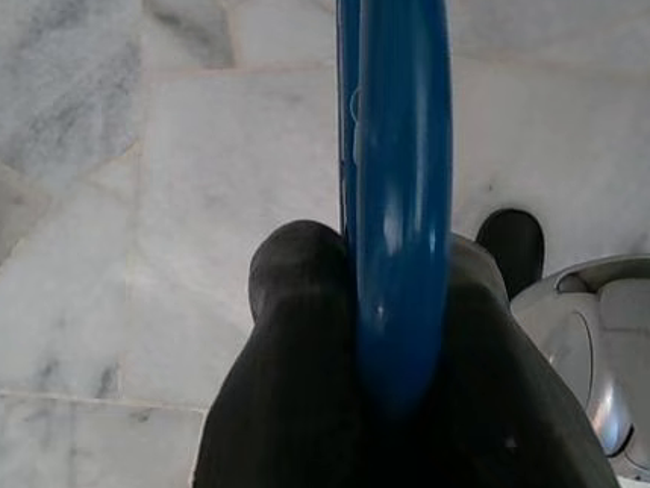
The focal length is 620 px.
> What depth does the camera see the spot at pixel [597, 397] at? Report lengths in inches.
11.9 inches
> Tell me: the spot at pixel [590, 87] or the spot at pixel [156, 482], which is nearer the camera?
the spot at pixel [590, 87]
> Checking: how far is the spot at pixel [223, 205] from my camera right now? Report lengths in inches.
26.3 inches
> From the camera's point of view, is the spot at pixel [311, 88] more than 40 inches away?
no
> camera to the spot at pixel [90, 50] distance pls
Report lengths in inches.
25.9 inches
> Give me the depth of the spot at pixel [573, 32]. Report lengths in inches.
23.6 inches
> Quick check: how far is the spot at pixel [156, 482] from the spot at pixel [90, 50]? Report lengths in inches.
19.6 inches
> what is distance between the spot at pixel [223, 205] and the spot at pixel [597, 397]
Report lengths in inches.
17.9 inches
